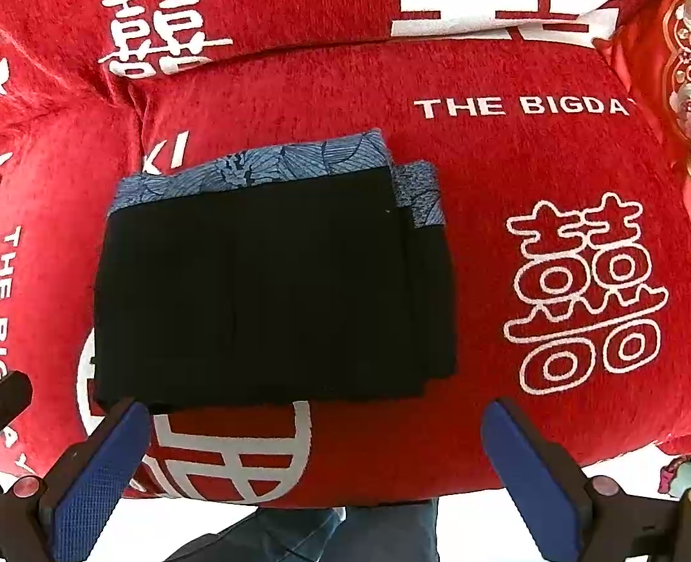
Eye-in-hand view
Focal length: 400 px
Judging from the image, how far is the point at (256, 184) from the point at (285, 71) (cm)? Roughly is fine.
21
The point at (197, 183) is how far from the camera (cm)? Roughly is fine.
30
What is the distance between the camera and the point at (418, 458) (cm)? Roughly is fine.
32
